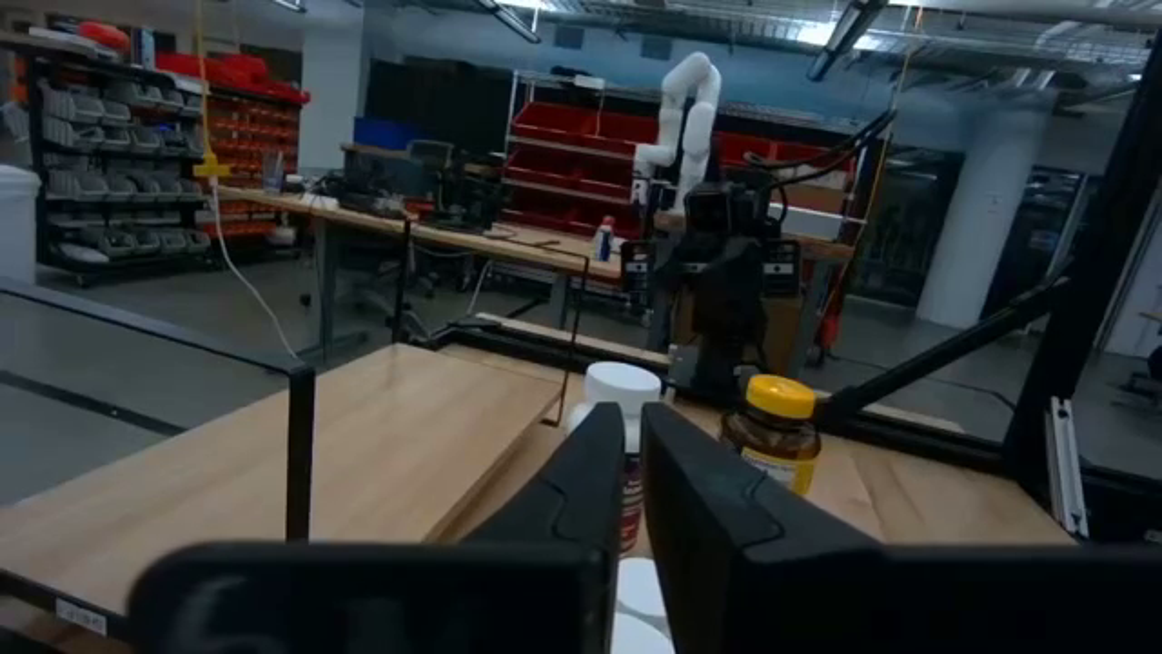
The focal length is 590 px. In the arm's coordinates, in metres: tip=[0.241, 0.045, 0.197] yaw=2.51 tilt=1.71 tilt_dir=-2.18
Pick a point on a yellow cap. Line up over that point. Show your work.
Yellow cap: at (781, 396)
Spot straight below the gripper: below the picture
Gap right in the picture ≈ 0.140 m
Gap up in the picture ≈ 0.290 m
Picture right, in the arm's axes = (cos(yaw), sin(yaw)) = (cos(2.51), sin(2.51)) = (-0.807, 0.590)
Picture up, in the arm's axes = (-sin(yaw), cos(yaw)) = (-0.590, -0.807)
Move = gap right × picture right + gap up × picture up = 0.140 × (-0.807, 0.590) + 0.290 × (-0.590, -0.807) = (-0.284, -0.151) m
New position = tip + move = (0.241, 0.045) + (-0.284, -0.151) = (-0.043, -0.106) m
Distance to move = √((-0.284)² + (-0.151)²) = 0.322 m
Lined up before moving (within 0.02 m)? 0.322 ≥ 0.02, so no
